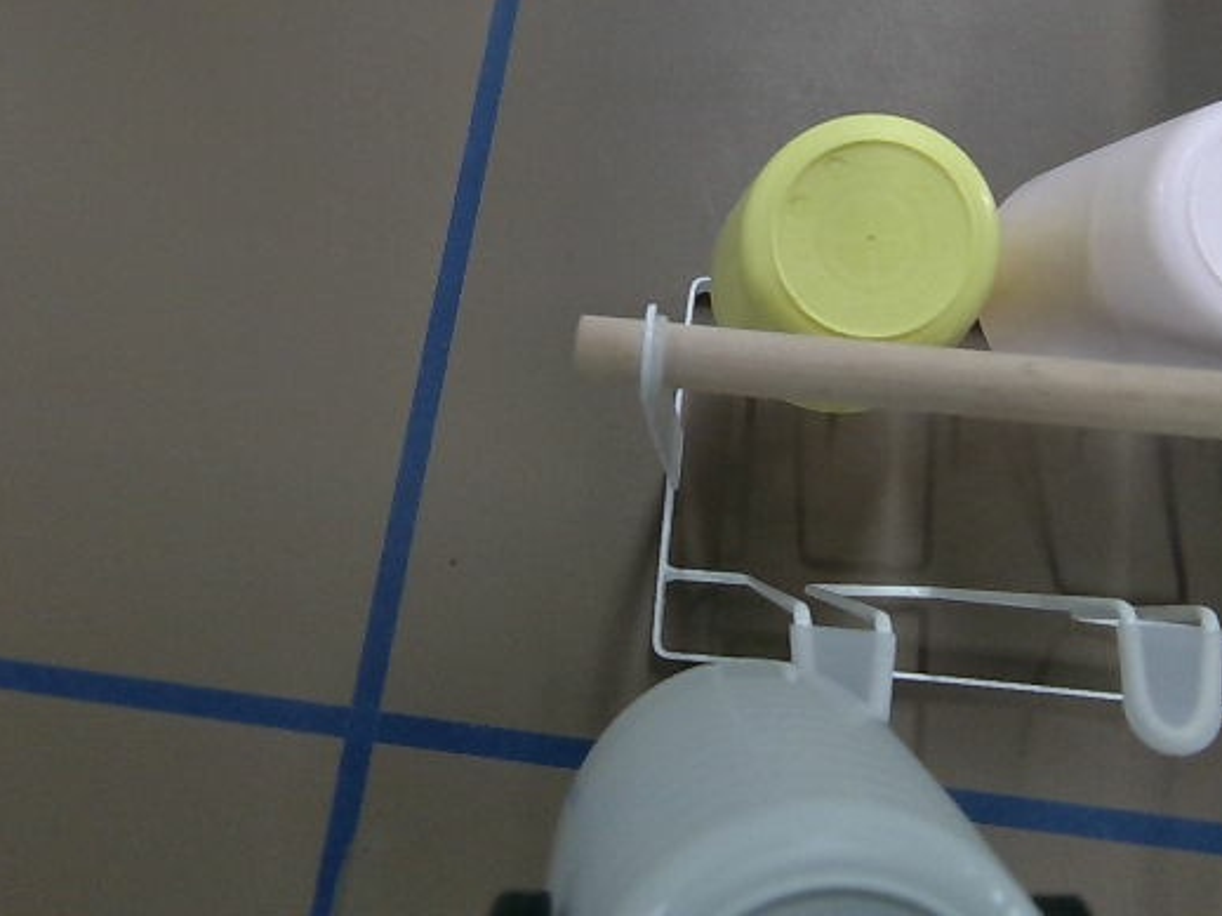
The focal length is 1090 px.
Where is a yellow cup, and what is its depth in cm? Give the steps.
Location: (862, 234)
Opposite edges: (731, 214), (997, 237)
Size in pixels = √((997 − 731)² + (237 − 214)²) = 267 px
Real size ≈ 5.8 cm
Depth = focal length × real size / size in pixels = 1090 × 5.8 / 267 = 23.7 cm
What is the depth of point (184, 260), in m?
0.410
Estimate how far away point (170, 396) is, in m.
0.397
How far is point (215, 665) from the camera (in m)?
0.374
